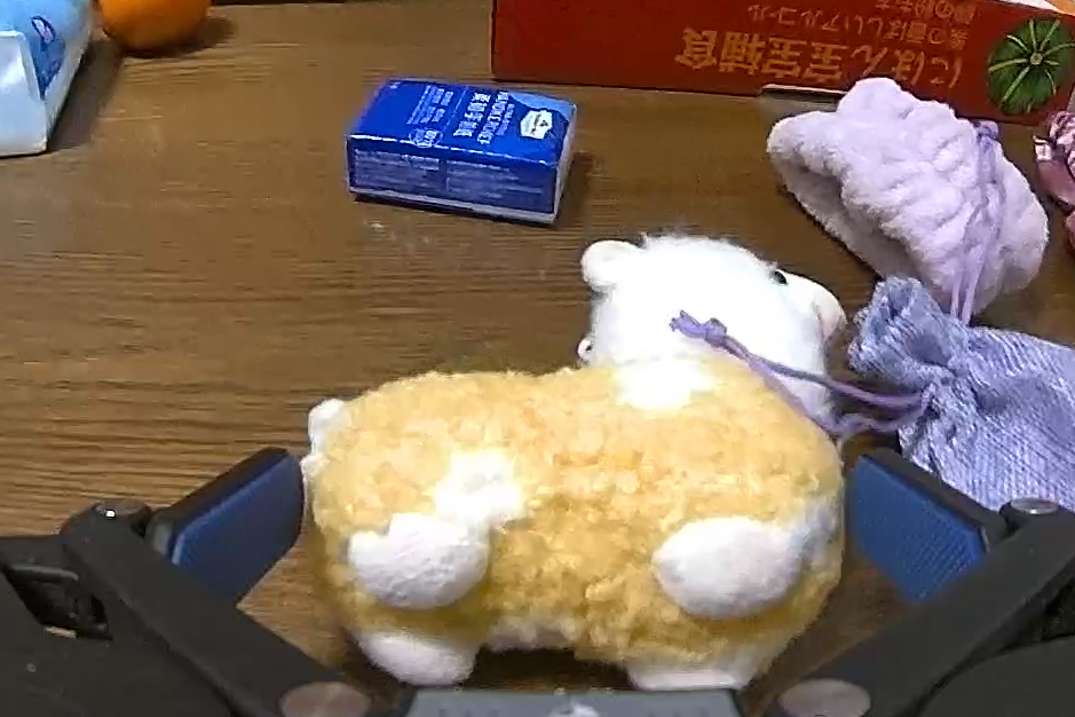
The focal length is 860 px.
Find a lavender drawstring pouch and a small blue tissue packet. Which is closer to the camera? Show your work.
Lavender drawstring pouch: pixel (1028, 416), depth ≈ 17.9 cm
Small blue tissue packet: pixel (464, 152), depth ≈ 28.0 cm
Depths: 17.9 < 28.0
Answer: lavender drawstring pouch
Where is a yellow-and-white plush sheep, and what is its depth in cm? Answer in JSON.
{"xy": [584, 490], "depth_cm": 12.8}
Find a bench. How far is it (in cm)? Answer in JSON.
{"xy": [69, 306], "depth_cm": 23.1}
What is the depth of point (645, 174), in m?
0.331
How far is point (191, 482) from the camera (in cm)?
18.5
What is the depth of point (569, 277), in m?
0.271
